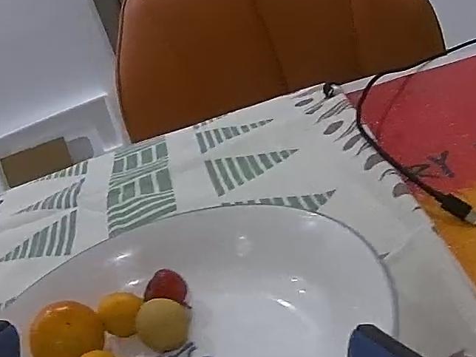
Operator: With the yellow-green fruit at <162, 320> as the goal, is the required motion of the small orange fruit at <68, 330> to the left or to the right in the image?
Robot: right
Operator: In the picture, would the small orange fruit at <68, 330> be moved right or left to get to the white plate at <281, 283>?
Robot: right
Operator: Is the width of the yellow-green fruit at <162, 320> under 0.01m? (Y/N)
Robot: N
